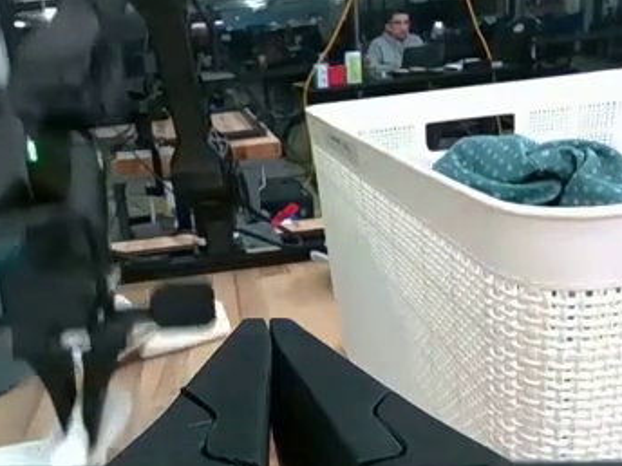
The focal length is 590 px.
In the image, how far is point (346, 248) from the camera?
1.432 feet

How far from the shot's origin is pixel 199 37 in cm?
68.5

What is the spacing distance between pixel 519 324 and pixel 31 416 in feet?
1.36

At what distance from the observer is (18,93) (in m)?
0.32

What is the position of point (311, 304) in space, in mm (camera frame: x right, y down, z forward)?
(-1, 77, 642)

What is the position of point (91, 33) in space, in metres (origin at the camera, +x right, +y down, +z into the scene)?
(-0.147, -0.134, 0.382)

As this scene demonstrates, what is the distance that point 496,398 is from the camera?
8.54 inches

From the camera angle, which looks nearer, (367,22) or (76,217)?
(76,217)

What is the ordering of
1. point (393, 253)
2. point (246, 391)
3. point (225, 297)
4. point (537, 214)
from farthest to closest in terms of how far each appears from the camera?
point (225, 297) → point (393, 253) → point (537, 214) → point (246, 391)

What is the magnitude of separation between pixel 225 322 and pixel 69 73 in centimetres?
32.8

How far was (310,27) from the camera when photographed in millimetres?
4611

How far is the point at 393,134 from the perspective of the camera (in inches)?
21.03

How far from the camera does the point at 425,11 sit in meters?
4.66

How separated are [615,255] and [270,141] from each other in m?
1.60

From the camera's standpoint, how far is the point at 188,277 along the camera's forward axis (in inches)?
29.42

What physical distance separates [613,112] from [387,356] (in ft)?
1.12
